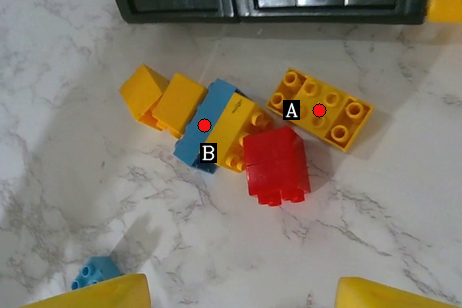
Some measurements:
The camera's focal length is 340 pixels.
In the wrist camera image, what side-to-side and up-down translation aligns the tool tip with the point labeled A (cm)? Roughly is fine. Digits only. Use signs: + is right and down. [+5, -1]
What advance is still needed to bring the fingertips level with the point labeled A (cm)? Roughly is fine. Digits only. 14
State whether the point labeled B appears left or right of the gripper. left
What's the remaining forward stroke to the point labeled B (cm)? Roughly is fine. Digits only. 16
